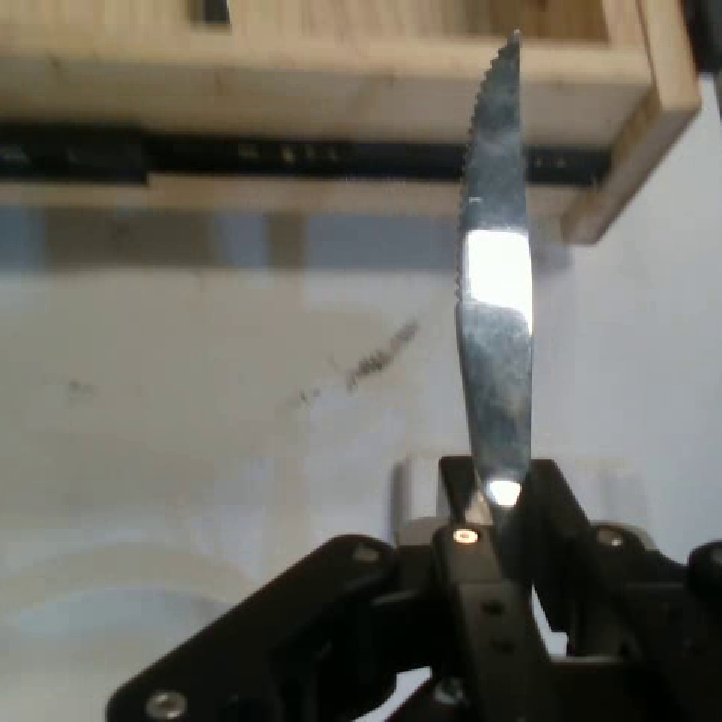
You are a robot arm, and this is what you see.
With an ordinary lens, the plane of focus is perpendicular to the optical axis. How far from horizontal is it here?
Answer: Around 25 degrees.
